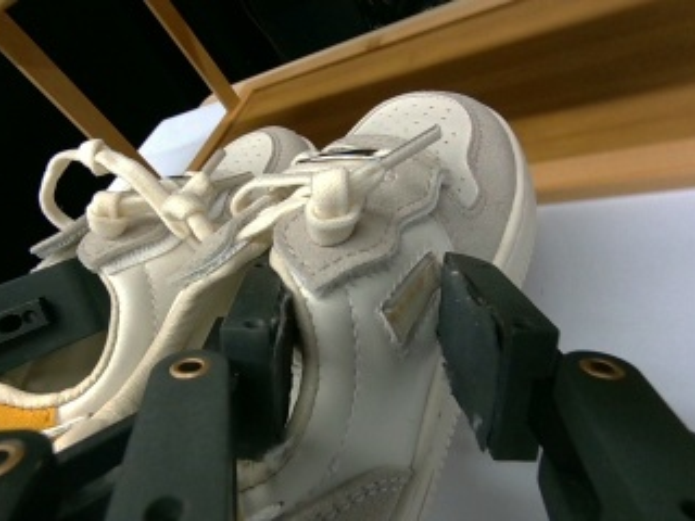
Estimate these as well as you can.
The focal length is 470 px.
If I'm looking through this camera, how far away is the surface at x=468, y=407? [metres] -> approximately 0.08 metres
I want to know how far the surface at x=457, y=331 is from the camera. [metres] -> approximately 0.09 metres
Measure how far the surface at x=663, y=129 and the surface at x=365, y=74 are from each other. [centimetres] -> approximately 24 centimetres
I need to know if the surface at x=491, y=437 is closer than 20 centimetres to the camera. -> yes
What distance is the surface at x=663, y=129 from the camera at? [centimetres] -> approximately 22 centimetres
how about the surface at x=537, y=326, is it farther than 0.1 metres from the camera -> no
